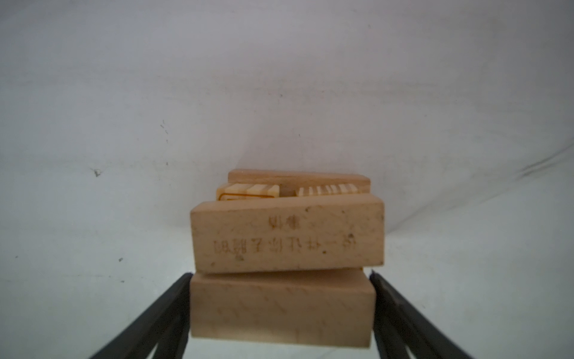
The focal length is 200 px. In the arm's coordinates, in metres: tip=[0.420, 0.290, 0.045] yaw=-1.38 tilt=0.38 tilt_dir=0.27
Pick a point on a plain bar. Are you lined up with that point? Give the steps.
Plain bar: pixel (281, 307)
Going straight down, the gripper lands at: (278, 284)
Error right in the image ≈ 0.002 m
Error up in the image ≈ -0.001 m
Image right, in the arm's axes = (cos(yaw), sin(yaw)) = (cos(-1.38), sin(-1.38)) = (0.190, -0.982)
Image up, in the arm's axes = (-sin(yaw), cos(yaw)) = (0.982, 0.190)
Move = error right × image right + error up × image up = 0.002 × (0.190, -0.982) + (-0.001) × (0.982, 0.190) = (-0.001, -0.002) m
Goal = tip + move = (0.420, 0.290) + (-0.001, -0.002) = (0.419, 0.288) m
Length of the move = √((-0.001)² + (-0.002)²) = 0.002 m
Lined up (within 0.02 m)? 0.002 < 0.02, so yes
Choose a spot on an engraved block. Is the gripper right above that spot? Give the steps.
Engraved block: pixel (287, 235)
Going straight down, the gripper lands at: (278, 284)
Error right in the image ≈ 0.004 m
Error up in the image ≈ 0.028 m
Image right, in the arm's axes = (cos(yaw), sin(yaw)) = (cos(-1.38), sin(-1.38)) = (0.190, -0.982)
Image up, in the arm's axes = (-sin(yaw), cos(yaw)) = (0.982, 0.190)
Move = error right × image right + error up × image up = 0.004 × (0.190, -0.982) + 0.028 × (0.982, 0.190) = (0.028, 0.001) m
Goal = tip + move = (0.420, 0.290) + (0.028, 0.001) = (0.448, 0.291) m
Length of the move = √(0.028² + 0.001²) = 0.028 m
Lined up (within 0.02 m)? 0.028 ≥ 0.02, so no
